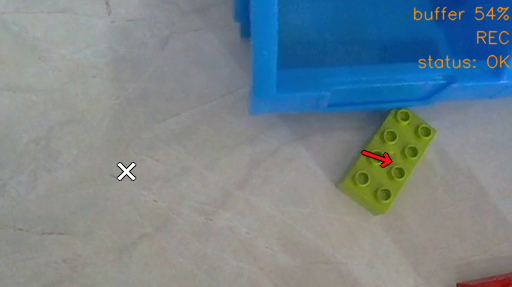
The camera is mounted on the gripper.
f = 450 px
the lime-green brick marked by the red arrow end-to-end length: 65 millimetres
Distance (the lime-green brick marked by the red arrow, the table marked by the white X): 155 millimetres
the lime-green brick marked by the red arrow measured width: 31 millimetres
